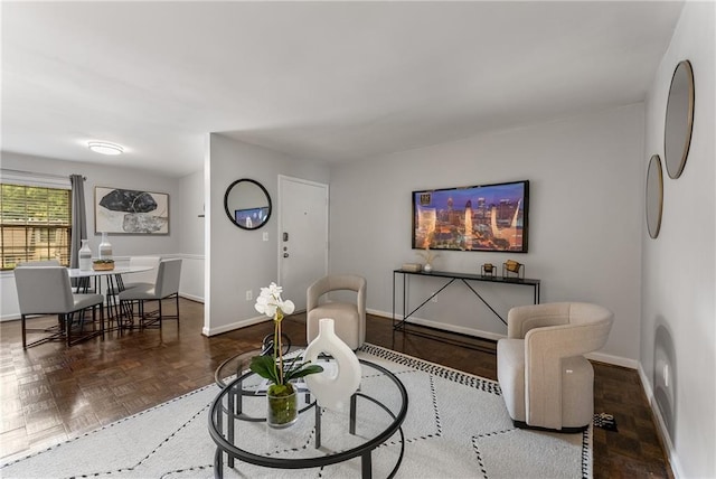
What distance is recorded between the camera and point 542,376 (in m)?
1.80

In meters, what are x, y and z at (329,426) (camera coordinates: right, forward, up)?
(-0.14, 1.56, -0.93)

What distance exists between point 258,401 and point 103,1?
232cm

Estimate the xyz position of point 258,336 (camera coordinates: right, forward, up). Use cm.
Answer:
(-113, 360, -111)

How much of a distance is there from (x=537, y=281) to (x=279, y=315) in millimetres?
2581

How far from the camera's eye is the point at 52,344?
329cm

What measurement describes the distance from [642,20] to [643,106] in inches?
53.3

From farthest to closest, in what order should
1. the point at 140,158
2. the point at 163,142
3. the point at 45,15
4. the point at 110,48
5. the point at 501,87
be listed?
the point at 140,158 > the point at 163,142 > the point at 501,87 > the point at 110,48 > the point at 45,15

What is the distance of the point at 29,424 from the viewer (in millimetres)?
1908

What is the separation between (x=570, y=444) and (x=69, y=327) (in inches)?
176

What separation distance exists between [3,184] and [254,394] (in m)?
5.15

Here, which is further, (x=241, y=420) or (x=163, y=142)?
(x=163, y=142)

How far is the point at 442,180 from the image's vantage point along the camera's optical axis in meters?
3.87

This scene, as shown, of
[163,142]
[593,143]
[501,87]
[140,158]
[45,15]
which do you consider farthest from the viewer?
[140,158]

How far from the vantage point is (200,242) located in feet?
18.1

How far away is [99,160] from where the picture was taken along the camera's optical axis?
474 cm

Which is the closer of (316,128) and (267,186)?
(316,128)

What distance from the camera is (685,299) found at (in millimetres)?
1524

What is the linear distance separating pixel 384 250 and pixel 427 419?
2629 mm

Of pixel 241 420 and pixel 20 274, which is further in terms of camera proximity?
pixel 20 274

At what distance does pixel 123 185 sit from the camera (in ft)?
17.2

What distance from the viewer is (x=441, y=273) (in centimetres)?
359

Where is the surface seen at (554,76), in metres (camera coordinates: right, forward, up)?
(1.40, 2.24, 1.16)
